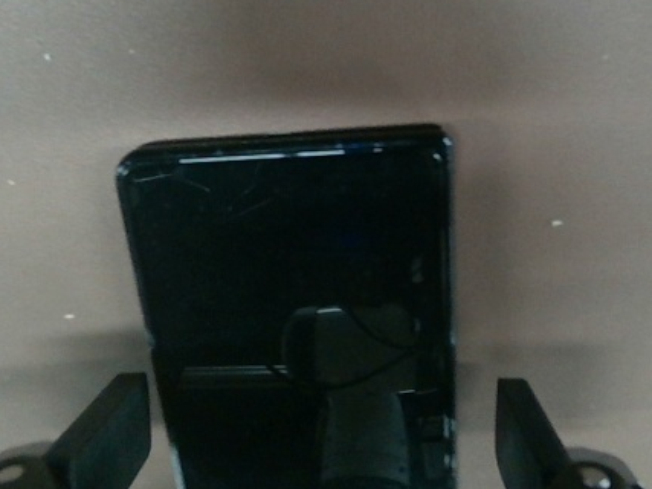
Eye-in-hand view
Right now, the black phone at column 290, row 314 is 1.6 in from the gripper tips.
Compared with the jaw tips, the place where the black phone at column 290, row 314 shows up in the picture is higher.
